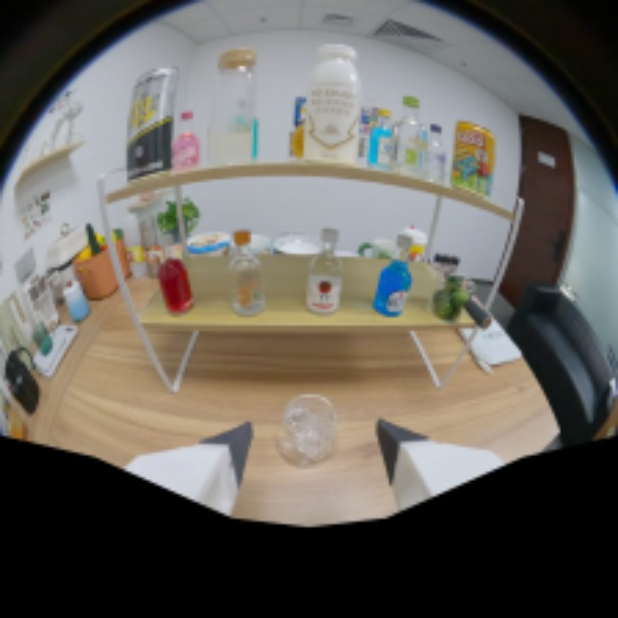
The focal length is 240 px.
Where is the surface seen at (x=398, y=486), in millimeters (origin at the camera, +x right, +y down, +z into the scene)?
(40, 79, 81)

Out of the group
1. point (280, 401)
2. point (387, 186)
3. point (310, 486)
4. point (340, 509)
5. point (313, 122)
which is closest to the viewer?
point (313, 122)

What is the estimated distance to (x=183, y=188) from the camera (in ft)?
5.584

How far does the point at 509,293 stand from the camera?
219.8 cm

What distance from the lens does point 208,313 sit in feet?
0.922

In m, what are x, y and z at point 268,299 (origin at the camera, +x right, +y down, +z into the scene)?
(-0.052, -0.015, 0.312)

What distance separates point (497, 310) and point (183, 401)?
2847mm

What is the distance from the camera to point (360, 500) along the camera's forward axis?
234 millimetres

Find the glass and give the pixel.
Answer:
[307, 429]

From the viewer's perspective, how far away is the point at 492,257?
2272mm

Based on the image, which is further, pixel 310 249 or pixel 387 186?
pixel 387 186

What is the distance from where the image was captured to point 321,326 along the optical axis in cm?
27.5

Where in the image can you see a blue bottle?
(393,288)

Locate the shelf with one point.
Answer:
(296, 315)

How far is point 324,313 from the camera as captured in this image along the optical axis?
28.5 cm

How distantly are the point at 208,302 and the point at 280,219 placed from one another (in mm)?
1850

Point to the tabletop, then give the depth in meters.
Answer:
(166, 401), 0.337 meters

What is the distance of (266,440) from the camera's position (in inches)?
12.10

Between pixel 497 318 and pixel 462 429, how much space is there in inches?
91.07

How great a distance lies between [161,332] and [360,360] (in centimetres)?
43.4
